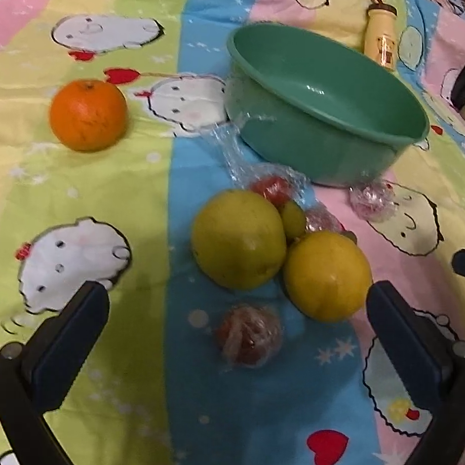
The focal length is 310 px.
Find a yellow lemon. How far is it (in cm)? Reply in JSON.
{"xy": [326, 275], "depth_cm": 16.1}
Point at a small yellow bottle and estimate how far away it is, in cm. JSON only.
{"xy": [382, 34], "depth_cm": 50.3}
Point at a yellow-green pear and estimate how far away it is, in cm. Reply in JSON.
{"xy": [237, 239], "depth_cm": 15.9}
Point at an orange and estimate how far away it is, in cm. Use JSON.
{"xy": [88, 115], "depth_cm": 20.0}
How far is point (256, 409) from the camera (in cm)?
13.6
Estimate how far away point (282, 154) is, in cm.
24.0
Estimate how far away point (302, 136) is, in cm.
21.6
